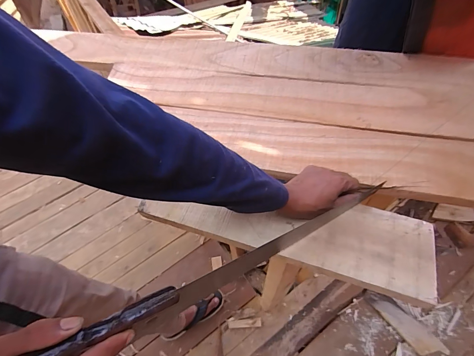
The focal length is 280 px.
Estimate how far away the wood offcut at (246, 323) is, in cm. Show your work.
Edge pixels: (227, 324), (262, 321)
True size ≈ 12.8 cm
Apparent size = √((262 - 227)² + (324 - 321)²) = 35 px
Depth = focal length × true size / apparent size = 280 × 12.8 / 35 = 102.4 cm
